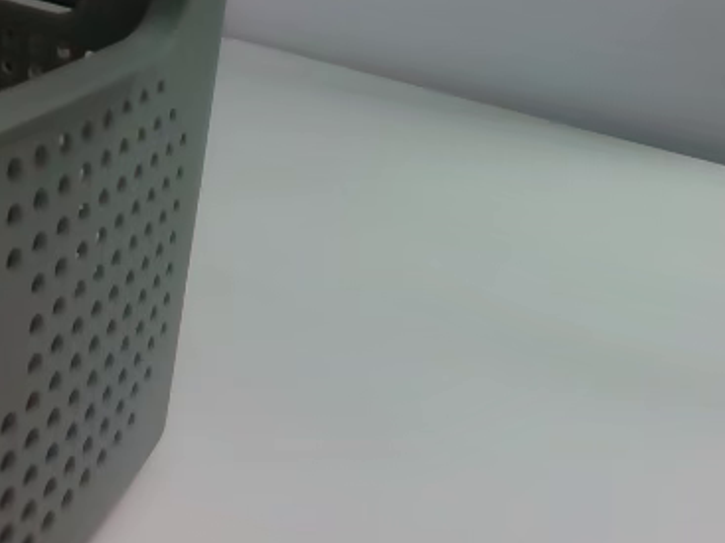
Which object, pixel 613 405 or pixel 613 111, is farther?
pixel 613 111

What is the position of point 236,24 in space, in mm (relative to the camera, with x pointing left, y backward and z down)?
(97, -924, -190)

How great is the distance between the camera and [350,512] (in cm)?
39.6

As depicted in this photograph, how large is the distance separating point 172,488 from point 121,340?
8.0 centimetres

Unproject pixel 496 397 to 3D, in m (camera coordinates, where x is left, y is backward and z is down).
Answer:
(-0.053, -0.478, 0.050)

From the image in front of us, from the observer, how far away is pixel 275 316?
515 mm

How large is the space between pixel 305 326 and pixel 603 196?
27.5 centimetres

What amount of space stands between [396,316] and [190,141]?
0.657 ft

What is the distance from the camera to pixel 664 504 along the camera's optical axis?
428mm

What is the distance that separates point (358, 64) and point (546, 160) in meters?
0.205

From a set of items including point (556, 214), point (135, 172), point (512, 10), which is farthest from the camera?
point (512, 10)

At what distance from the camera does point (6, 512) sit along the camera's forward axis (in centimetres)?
28.8

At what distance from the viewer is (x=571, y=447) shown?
0.454 metres

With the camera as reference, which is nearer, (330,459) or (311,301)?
(330,459)

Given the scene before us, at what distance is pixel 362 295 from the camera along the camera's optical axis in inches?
21.47

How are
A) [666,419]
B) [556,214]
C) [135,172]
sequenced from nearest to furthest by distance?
[135,172]
[666,419]
[556,214]

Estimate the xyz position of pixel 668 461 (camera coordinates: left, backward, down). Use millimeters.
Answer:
(-116, -455, 72)

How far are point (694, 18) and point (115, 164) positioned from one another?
612 mm

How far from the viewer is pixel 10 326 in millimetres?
267

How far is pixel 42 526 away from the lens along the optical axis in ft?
1.037

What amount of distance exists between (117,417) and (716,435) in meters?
0.247

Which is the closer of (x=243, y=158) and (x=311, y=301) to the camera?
(x=311, y=301)

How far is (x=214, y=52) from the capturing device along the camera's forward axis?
35.0cm
